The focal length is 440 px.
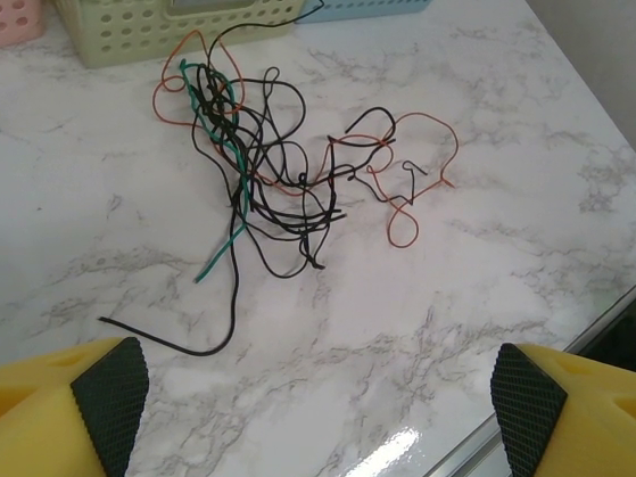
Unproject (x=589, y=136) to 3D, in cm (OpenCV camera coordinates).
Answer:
(35.7, -13.4, 57.6)

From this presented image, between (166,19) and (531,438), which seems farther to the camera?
(166,19)

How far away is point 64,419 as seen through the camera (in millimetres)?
68

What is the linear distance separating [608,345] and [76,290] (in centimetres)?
47.3

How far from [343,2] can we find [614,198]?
40.4 cm

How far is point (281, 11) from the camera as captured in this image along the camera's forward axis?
1.280 ft

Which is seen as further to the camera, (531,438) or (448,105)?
(448,105)

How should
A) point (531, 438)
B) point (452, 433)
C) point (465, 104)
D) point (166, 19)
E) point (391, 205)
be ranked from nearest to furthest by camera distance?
point (531, 438), point (166, 19), point (452, 433), point (391, 205), point (465, 104)

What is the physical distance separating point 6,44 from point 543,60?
619 mm

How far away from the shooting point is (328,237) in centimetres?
36.8

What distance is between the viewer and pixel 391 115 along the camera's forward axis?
1.472 feet

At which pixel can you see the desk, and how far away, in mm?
[500,296], 415 mm

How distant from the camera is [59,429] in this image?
6.7 cm

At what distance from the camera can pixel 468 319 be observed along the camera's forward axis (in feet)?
1.285

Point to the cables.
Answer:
(272, 171)

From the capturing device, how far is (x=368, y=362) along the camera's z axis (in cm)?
34.1

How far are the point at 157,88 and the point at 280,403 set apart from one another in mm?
256

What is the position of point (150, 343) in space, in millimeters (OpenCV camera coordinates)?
(-109, 68, 289)

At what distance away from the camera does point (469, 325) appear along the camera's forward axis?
0.390 meters
